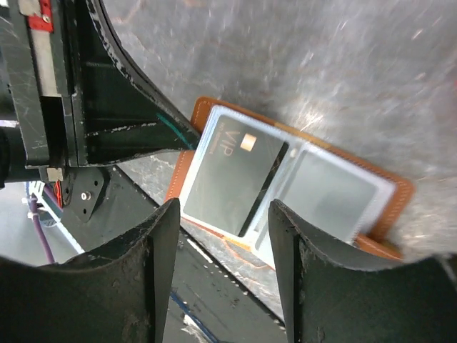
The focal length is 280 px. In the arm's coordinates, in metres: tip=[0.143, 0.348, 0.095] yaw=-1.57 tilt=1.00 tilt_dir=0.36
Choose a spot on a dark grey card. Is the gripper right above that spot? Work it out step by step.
Dark grey card: pixel (232, 182)
Going straight down, the gripper lands at: (265, 197)
Offset right in the image ≈ -0.022 m
Offset up in the image ≈ 0.011 m
Image right, in the arm's axes = (cos(yaw), sin(yaw)) = (cos(-1.57), sin(-1.57)) = (0.001, -1.000)
Image up, in the arm's axes = (-sin(yaw), cos(yaw)) = (1.000, 0.001)
Move = offset right * image right + offset up * image up = -0.022 * (0.001, -1.000) + 0.011 * (1.000, 0.001) = (0.011, 0.022) m
Target = tip + move = (0.143, 0.348) + (0.011, 0.022) = (0.154, 0.370) m
Length of the move = sqrt(0.011^2 + 0.022^2) = 0.025 m
Lined up (within 0.02 m)? 0.025 >= 0.02, so no
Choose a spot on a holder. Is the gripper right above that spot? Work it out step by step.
Holder: pixel (400, 204)
Going straight down, the gripper lands at: (265, 197)
Offset right in the image ≈ 0.086 m
Offset up in the image ≈ -0.003 m
Image right, in the arm's axes = (cos(yaw), sin(yaw)) = (cos(-1.57), sin(-1.57)) = (0.001, -1.000)
Image up, in the arm's axes = (-sin(yaw), cos(yaw)) = (1.000, 0.001)
Move = offset right * image right + offset up * image up = 0.086 * (0.001, -1.000) + (-0.003) * (1.000, 0.001) = (-0.003, -0.086) m
Target = tip + move = (0.143, 0.348) + (-0.003, -0.086) = (0.140, 0.262) m
Length of the move = sqrt((-0.003)^2 + (-0.086)^2) = 0.086 m
Lined up (within 0.02 m)? 0.086 >= 0.02, so no
